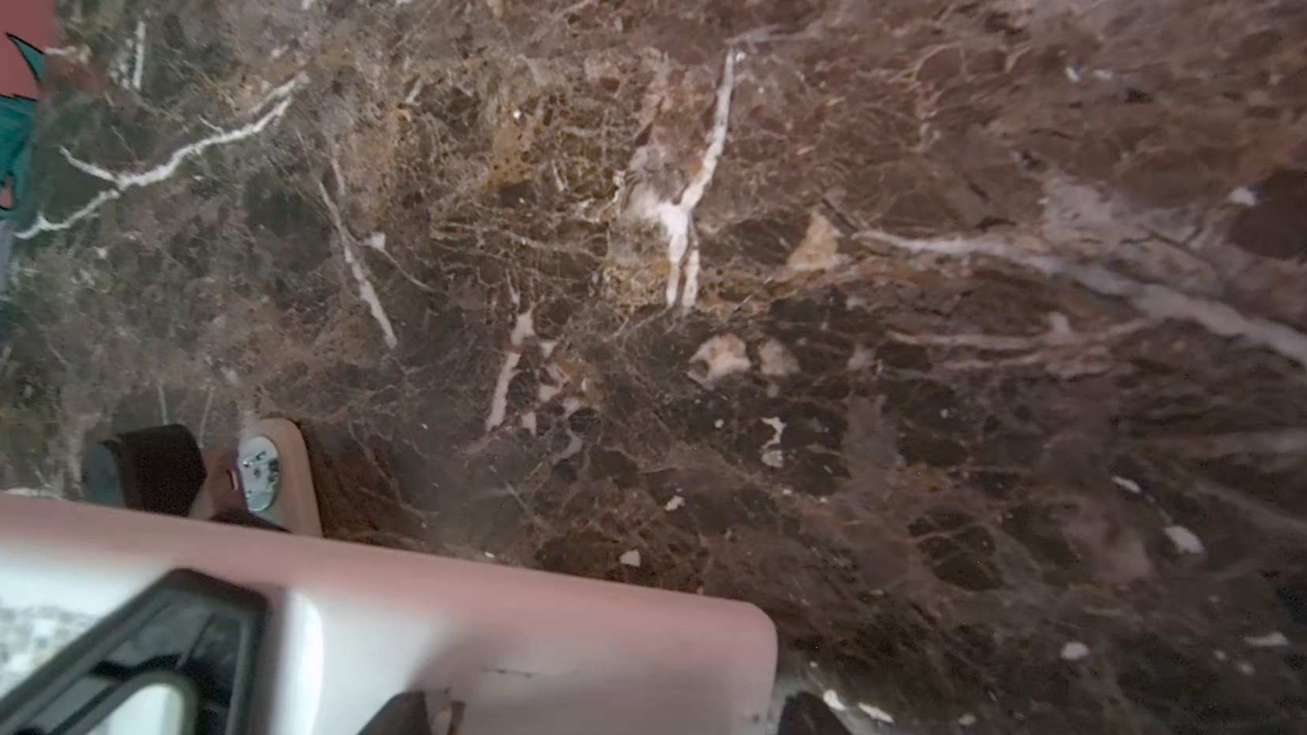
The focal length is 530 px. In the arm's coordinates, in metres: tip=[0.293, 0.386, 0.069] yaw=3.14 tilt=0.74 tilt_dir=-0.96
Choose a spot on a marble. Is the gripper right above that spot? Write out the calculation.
Marble: at (817, 264)
Spot straight below the gripper: (619, 696)
Gap right in the picture ≈ 0.037 m
Gap up in the picture ≈ 0.092 m
Picture right, in the arm's axes = (cos(yaw), sin(yaw)) = (cos(3.14), sin(3.14)) = (-1.000, 0.002)
Picture up, in the arm's axes = (-sin(yaw), cos(yaw)) = (-0.002, -1.000)
Move = gap right * picture right + gap up * picture up = 0.037 * (-1.000, 0.002) + 0.092 * (-0.002, -1.000) = (-0.037, -0.092) m
Goal = tip + move = (0.293, 0.386) + (-0.037, -0.092) = (0.256, 0.294) m
Length of the move = sqrt((-0.037)^2 + (-0.092)^2) = 0.099 m
Lined up (within 0.02 m)? 0.099 >= 0.02, so no
